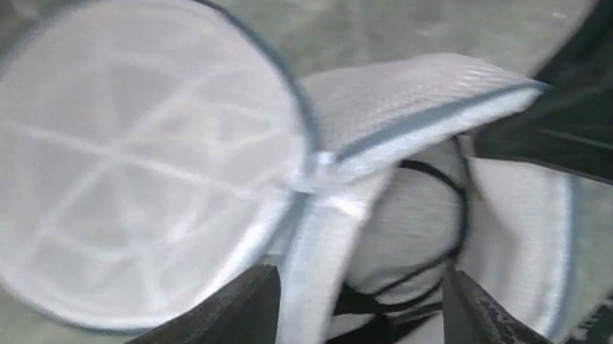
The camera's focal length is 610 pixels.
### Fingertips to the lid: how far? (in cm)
Around 17.8cm to the lid.

